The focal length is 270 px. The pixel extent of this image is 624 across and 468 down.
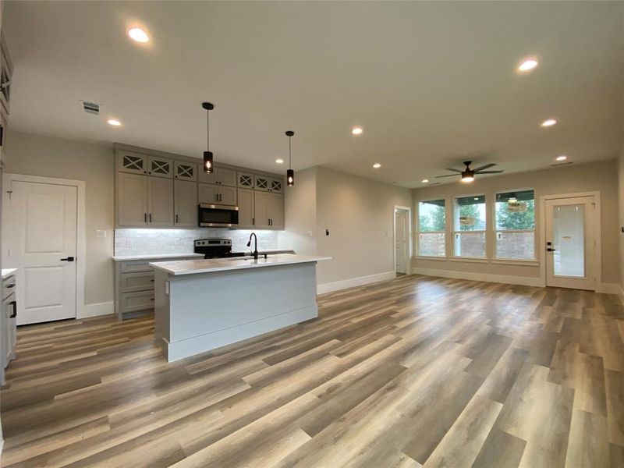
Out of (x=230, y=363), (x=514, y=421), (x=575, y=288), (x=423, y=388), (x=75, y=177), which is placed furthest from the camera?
(x=575, y=288)

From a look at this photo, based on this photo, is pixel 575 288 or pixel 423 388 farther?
pixel 575 288

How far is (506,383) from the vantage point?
2305 mm

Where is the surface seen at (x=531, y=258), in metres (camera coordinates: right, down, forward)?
(5.38, 0.60, 6.53)

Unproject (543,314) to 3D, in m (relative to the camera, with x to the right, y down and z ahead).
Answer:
(3.63, 1.27, 4.18)

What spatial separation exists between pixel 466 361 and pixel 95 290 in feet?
17.6

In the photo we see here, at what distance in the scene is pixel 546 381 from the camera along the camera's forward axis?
2.32 m

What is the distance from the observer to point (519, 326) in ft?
12.0

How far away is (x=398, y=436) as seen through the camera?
1719 mm

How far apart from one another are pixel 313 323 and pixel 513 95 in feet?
12.1

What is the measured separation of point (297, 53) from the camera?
88.6 inches

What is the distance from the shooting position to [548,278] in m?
6.30

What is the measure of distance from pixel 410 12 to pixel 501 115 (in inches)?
91.9

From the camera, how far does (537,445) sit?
163 centimetres

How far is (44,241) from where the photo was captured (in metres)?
3.98

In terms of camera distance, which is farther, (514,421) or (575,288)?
(575,288)

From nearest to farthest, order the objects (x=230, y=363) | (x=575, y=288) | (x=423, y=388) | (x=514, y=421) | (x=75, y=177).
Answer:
(x=514, y=421), (x=423, y=388), (x=230, y=363), (x=75, y=177), (x=575, y=288)

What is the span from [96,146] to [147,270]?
2.22 metres

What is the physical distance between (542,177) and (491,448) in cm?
699

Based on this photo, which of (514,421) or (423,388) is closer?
(514,421)

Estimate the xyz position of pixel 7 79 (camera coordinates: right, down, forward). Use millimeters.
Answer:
(-2509, -1275, 2195)

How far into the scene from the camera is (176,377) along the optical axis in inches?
95.8

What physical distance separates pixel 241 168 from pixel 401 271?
5.95 meters
